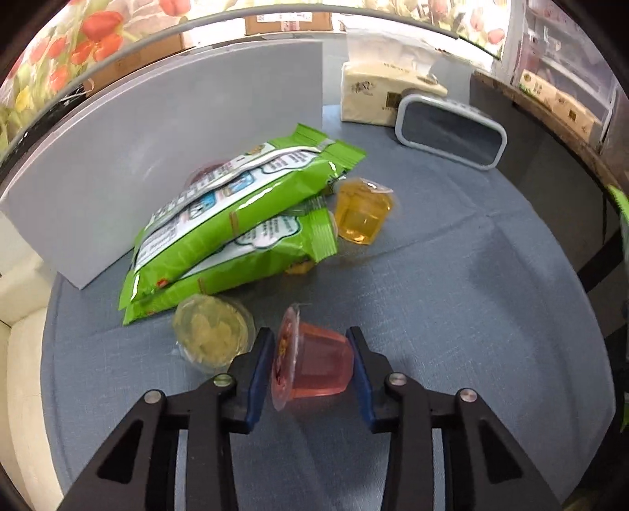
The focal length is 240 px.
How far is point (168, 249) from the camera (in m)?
0.10
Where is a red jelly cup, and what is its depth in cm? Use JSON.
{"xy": [315, 364], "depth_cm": 9.3}
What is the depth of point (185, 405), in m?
0.07
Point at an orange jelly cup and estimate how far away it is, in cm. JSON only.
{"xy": [364, 214], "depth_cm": 14.5}
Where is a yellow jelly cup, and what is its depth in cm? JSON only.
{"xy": [212, 334], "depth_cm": 11.1}
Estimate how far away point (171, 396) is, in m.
0.07
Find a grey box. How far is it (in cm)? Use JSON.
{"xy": [165, 157], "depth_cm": 13.8}
